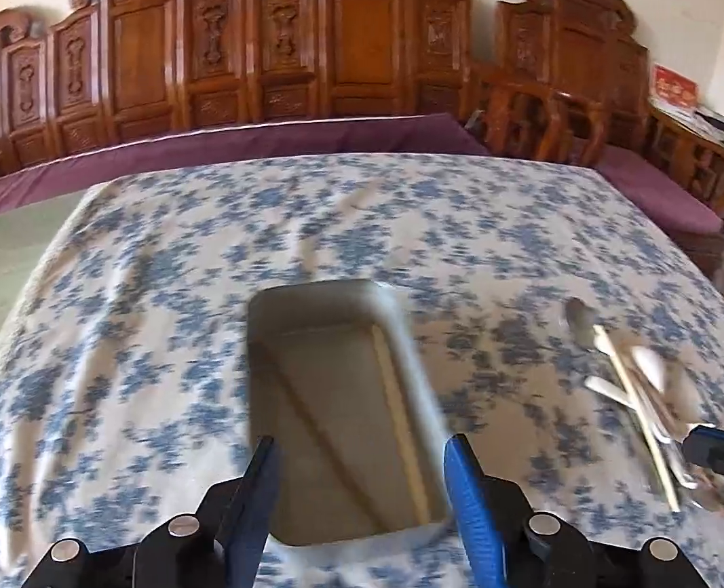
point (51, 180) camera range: 37.4 inches
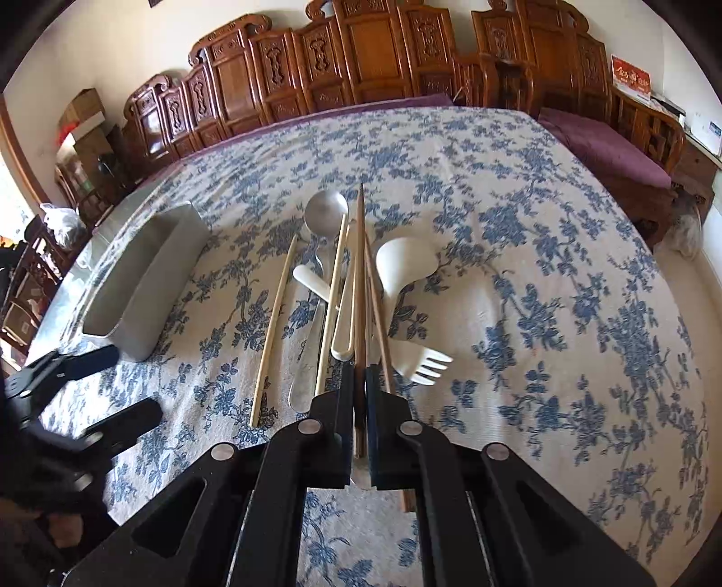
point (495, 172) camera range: 11.7 inches
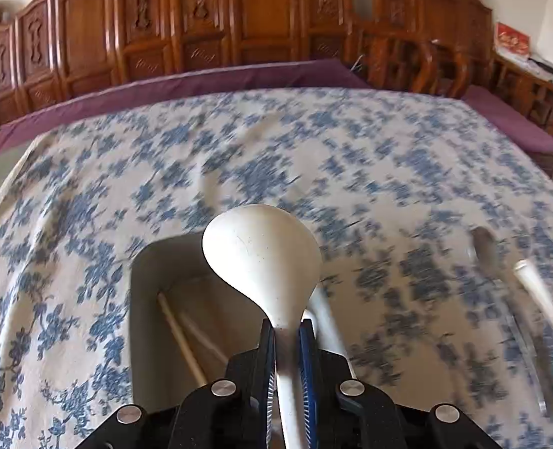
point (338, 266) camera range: 10.5 inches
